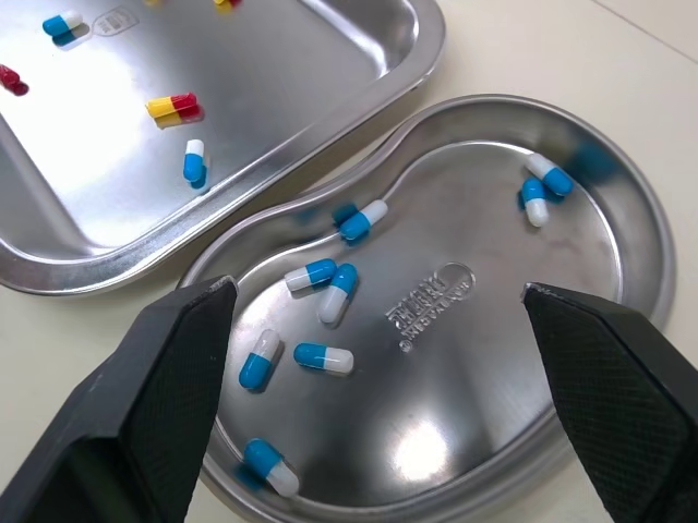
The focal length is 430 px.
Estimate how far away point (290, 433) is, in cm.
13.9
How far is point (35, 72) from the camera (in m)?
0.214
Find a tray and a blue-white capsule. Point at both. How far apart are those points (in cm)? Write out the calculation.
Tray: pixel (442, 425), depth ≈ 13.9 cm
Blue-white capsule: pixel (263, 458), depth ≈ 12.9 cm
Gap in the image plane ≈ 5.7 cm
Depth gap = 13.9 - 12.9 = 1.0 cm
Straight-line distance = √(gap in the image plane² + depth gap²) = √(5.7² + 1.0²) = 5.8 cm
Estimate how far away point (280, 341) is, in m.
0.152
